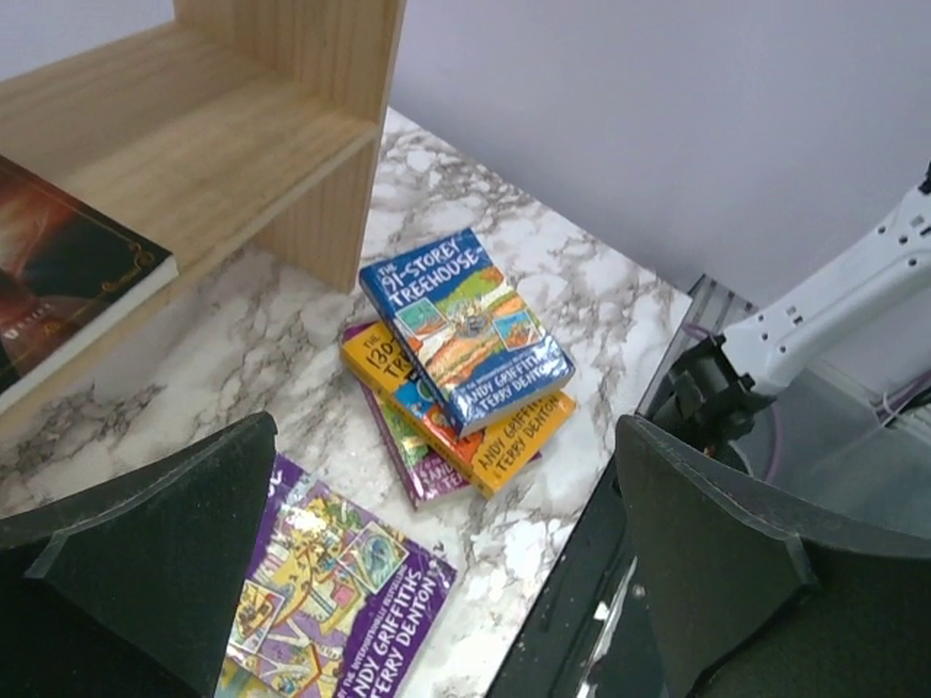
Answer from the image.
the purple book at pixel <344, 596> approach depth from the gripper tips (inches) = 1.9
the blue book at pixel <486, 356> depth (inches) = 21.2
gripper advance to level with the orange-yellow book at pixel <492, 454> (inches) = 7.1
